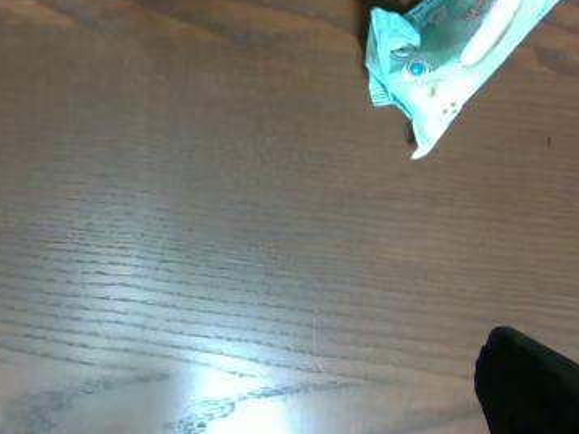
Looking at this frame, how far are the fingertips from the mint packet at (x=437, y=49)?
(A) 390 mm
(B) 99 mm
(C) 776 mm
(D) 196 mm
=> D
